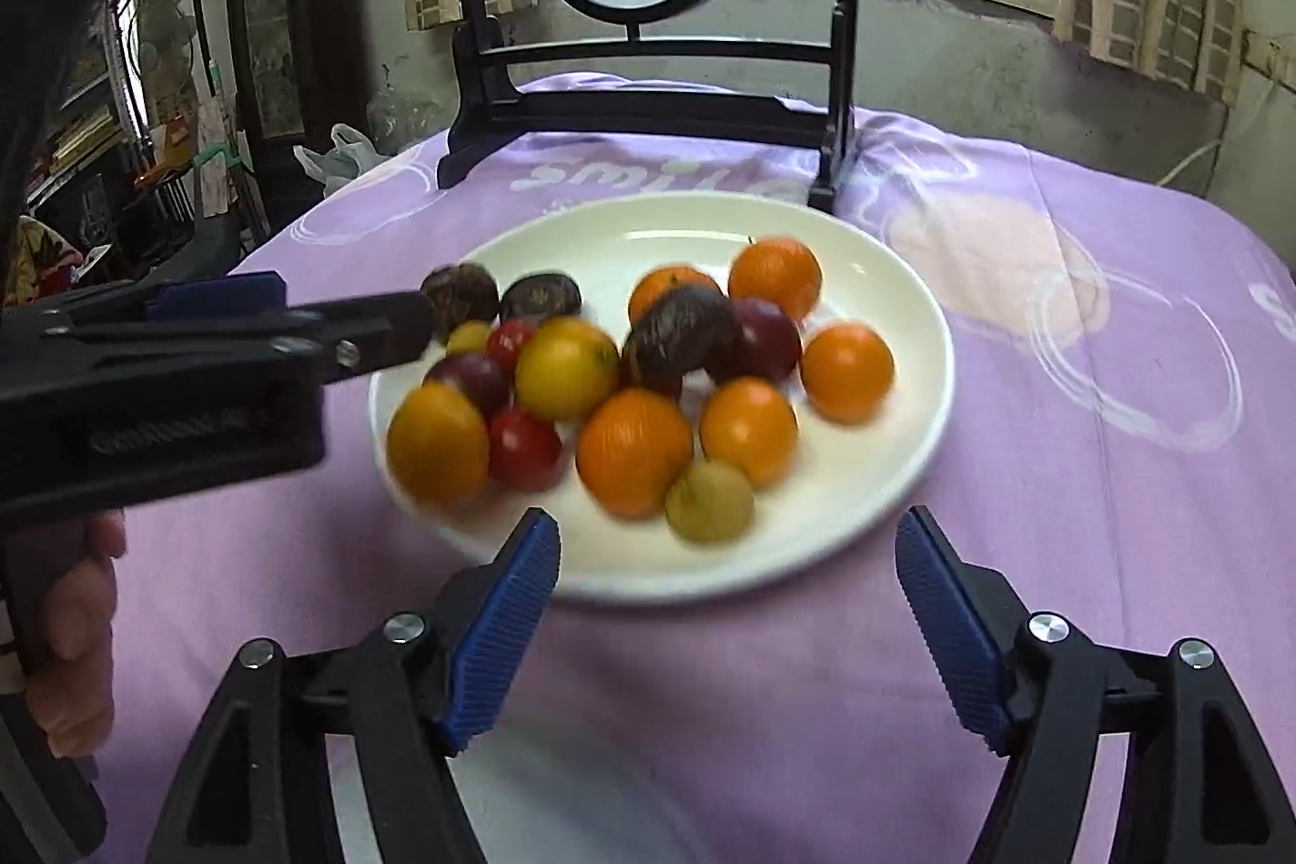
Q1. Sweeping your eyes across from the right edge, would the plate @ [850, 474] be seen after or before the midpoint?
[A] before [B] after
A1. A

Q2. Suppose the left side of the image were blacked out. Would the part of the plate @ [850, 474] be hidden?
[A] yes [B] no
A2. B

